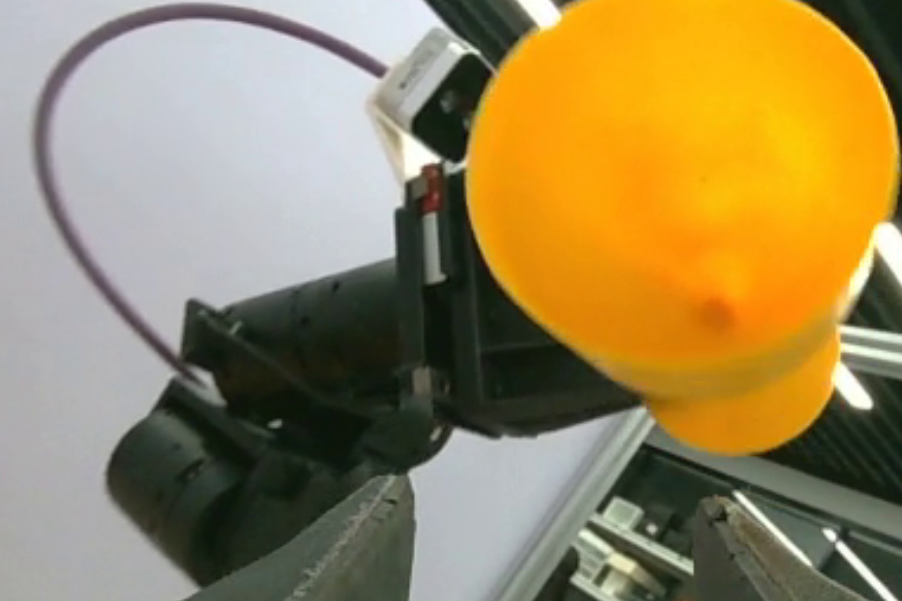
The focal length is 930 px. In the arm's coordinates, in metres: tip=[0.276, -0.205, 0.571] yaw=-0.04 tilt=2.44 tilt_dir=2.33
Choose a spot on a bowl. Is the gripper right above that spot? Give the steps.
Bowl: pixel (690, 207)
Going straight down, the gripper lands at: (547, 504)
Error right in the image ≈ -0.006 m, after correcting for the viewing angle (in raw pixels, the point is right of the landing spot)
Error up in the image ≈ -0.002 m
Image right, in the arm's axes = (cos(yaw), sin(yaw)) = (cos(-0.04), sin(-0.04)) = (0.999, -0.040)
Image up, in the arm's axes = (-sin(yaw), cos(yaw)) = (0.040, 0.999)
Move = error right * image right + error up * image up = -0.006 * (0.999, -0.040) + (-0.002) * (0.040, 0.999) = (-0.006, -0.002) m
Target = tip + move = (0.276, -0.205) + (-0.006, -0.002) = (0.270, -0.207) m
Length of the move = sqrt((-0.006)^2 + (-0.002)^2) = 0.006 m
Lined up (within 0.02 m)? 0.006 < 0.02, so yes
